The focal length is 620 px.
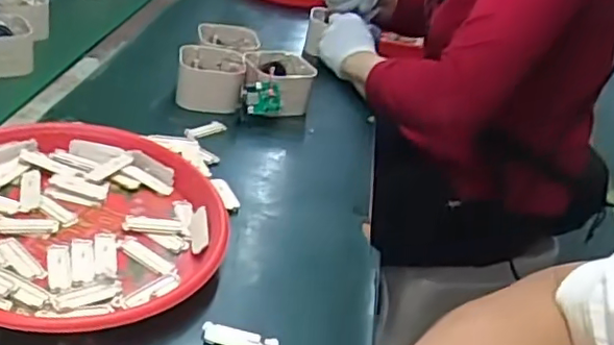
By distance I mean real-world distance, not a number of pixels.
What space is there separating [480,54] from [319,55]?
26.6 centimetres

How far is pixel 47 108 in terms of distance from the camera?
2.323 ft

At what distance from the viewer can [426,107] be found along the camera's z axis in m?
0.88

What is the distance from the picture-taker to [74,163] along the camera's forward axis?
611 mm

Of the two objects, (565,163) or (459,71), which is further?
(565,163)

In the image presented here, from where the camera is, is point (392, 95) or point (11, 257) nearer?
point (11, 257)

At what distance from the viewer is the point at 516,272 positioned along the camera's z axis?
1.10 metres

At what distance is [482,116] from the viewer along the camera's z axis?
0.93 meters

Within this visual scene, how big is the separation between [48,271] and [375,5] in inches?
31.78

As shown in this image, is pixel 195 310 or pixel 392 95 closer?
pixel 195 310

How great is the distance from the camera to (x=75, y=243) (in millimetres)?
516

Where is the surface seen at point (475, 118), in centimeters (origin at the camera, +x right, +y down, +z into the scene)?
(22.4, -7.3, 92.2)

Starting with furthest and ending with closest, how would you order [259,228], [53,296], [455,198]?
1. [455,198]
2. [259,228]
3. [53,296]

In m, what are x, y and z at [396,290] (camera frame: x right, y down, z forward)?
(0.138, 0.192, 1.042)

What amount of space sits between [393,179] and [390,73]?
170 mm

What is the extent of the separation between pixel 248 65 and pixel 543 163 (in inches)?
18.95

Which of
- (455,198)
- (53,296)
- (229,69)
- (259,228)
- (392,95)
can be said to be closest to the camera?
(53,296)

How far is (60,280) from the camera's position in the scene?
47.5cm

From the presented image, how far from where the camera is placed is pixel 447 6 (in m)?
0.99

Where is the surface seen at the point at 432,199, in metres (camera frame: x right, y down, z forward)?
(0.182, 0.043, 0.997)

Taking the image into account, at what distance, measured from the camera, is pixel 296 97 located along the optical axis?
2.737ft

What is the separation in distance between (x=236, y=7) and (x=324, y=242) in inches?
27.32

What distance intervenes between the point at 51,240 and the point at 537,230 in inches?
32.13
